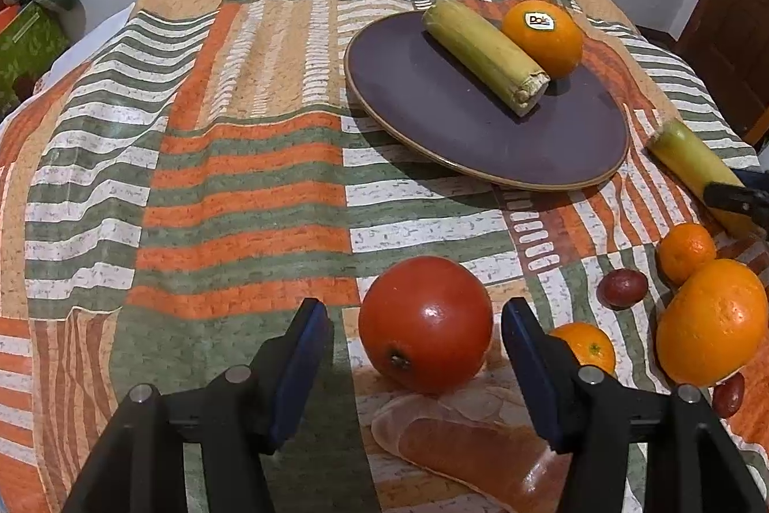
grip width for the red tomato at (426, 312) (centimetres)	4.3
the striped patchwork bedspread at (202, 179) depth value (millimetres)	164
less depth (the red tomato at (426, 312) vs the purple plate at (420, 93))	red tomato
